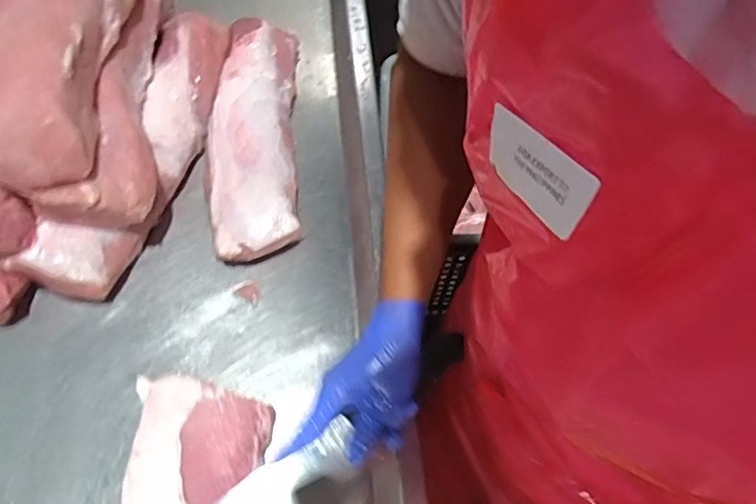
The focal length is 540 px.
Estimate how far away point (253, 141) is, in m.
0.664
